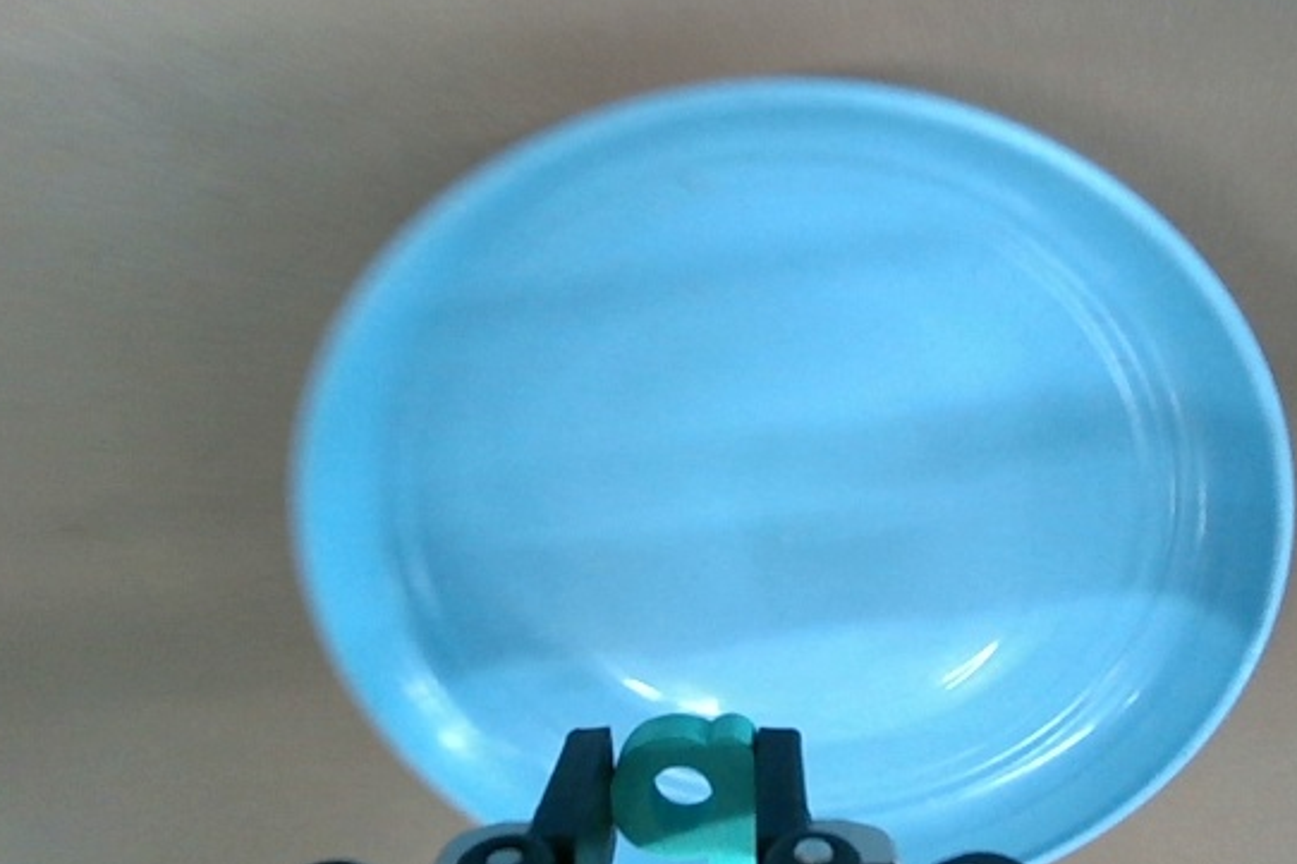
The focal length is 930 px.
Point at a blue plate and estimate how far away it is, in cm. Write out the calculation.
Pixel: (783, 396)
Edge pixels: (301, 407), (1294, 528)
Apparent size = sqrt((1294 - 301)^2 + (528 - 407)^2) = 1000 px
Real size ≈ 18.6 cm
Depth = focal length * real size / apparent size = 930 * 18.6 / 1000 = 17.3 cm
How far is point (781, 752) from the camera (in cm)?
15.0
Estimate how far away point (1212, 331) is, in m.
0.16
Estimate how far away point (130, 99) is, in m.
0.17
